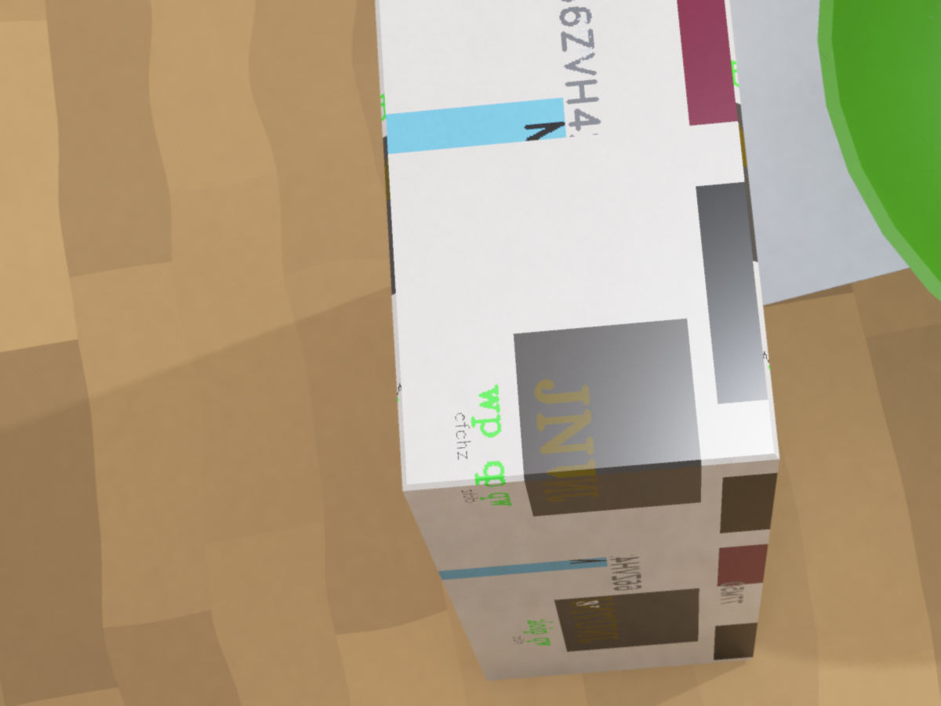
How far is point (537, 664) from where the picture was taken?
1.669ft

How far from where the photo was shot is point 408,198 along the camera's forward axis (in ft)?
1.261

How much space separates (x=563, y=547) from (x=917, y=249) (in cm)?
13.0

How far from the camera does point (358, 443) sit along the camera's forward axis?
0.544 meters

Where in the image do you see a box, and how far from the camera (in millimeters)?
(579, 327), 375 millimeters

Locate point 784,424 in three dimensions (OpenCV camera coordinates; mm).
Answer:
(71, 16, 537)

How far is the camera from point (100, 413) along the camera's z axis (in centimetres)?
55.2

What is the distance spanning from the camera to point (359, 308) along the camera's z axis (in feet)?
1.818

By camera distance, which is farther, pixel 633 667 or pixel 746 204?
pixel 633 667

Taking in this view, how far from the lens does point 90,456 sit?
0.549m

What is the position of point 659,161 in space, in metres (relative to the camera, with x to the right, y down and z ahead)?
(0.030, -0.031, 0.383)

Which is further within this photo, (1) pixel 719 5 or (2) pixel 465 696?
(2) pixel 465 696

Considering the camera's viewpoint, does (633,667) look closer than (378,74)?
Yes

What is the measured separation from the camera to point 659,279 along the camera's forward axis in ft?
1.235

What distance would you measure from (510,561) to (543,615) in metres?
0.047

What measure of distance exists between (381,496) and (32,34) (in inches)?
5.83

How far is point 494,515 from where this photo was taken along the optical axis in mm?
388

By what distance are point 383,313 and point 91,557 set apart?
0.287ft
